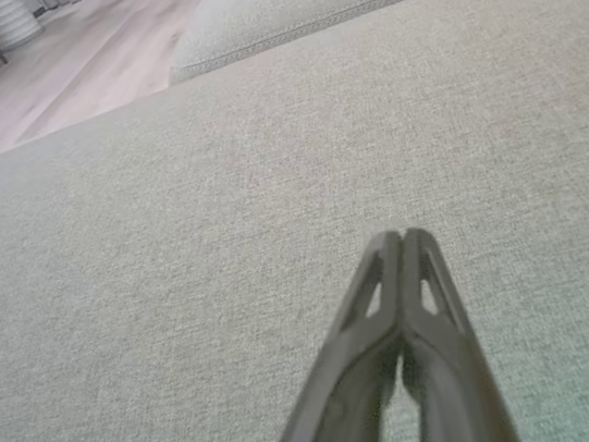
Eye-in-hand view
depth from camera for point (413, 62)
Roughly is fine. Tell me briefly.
Point (413, 62) is at a depth of 29 centimeters.

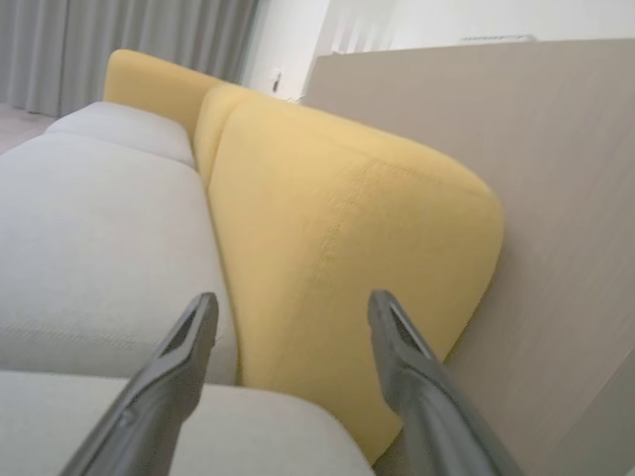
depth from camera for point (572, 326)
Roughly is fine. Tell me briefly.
Point (572, 326) is at a depth of 50 centimeters.

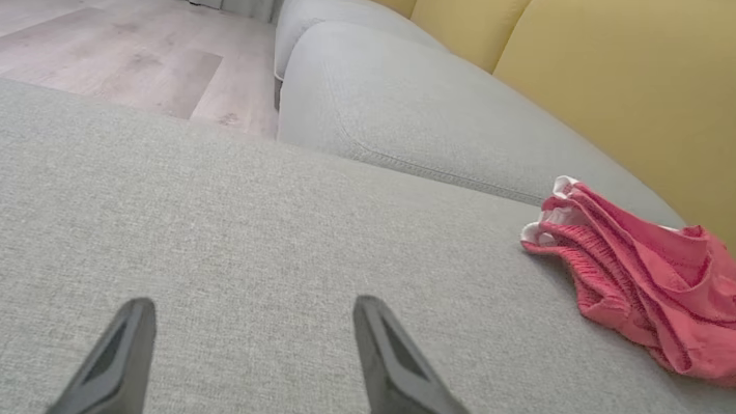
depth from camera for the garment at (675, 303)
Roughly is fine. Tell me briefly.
The garment at (675, 303) is at a depth of 31 centimeters.

